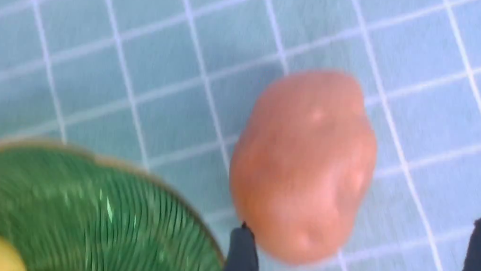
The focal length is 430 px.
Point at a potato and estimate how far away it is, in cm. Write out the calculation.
Pixel: (303, 167)
Edges: (268, 254), (339, 71)
Span in pixels = √((339 − 268)² + (254 − 71)²) = 196 px
Physical span ≈ 9.5 cm
Depth = focal length × physical span ÷ span in pixels = 430 × 9.5 ÷ 196 = 20.8 cm
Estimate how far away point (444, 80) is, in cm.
24.2
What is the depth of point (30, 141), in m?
0.278
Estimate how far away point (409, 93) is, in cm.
24.5
